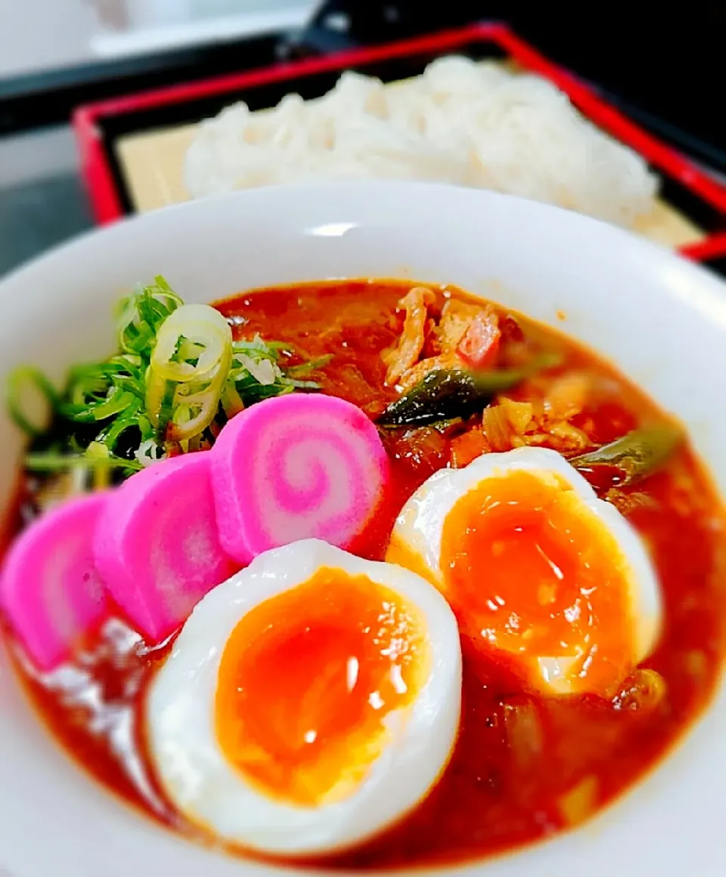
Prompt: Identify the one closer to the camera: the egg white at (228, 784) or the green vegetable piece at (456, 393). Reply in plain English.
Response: Depth-wise, of the egg white at (228, 784) and the green vegetable piece at (456, 393), the nearer is the egg white.

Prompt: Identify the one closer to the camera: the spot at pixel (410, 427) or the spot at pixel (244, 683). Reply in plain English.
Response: Depth-wise, of the spot at pixel (410, 427) and the spot at pixel (244, 683), the nearer is the spot at pixel (244, 683).

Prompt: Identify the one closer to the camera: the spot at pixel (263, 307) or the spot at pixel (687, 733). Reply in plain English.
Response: Depth-wise, of the spot at pixel (263, 307) and the spot at pixel (687, 733), the nearer is the spot at pixel (687, 733).

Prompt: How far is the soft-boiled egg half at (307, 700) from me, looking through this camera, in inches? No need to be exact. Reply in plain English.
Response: Judging by eye, the soft-boiled egg half at (307, 700) is 8 in from the camera.

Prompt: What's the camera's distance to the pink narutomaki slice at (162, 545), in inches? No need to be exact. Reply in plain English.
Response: Seen from the camera, the pink narutomaki slice at (162, 545) lies at a depth of 8 in.

